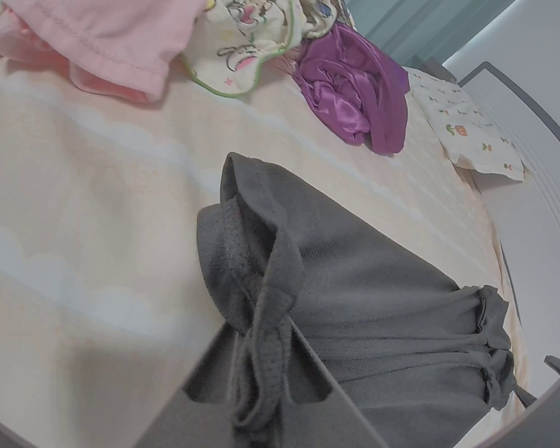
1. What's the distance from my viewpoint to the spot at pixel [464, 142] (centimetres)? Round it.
59
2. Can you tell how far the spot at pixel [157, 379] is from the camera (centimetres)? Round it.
7
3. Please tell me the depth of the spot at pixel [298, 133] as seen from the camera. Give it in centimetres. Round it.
19
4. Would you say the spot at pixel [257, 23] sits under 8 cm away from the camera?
No
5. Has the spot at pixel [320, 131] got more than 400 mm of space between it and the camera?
No
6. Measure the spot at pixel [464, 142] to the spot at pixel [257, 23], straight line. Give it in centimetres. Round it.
76
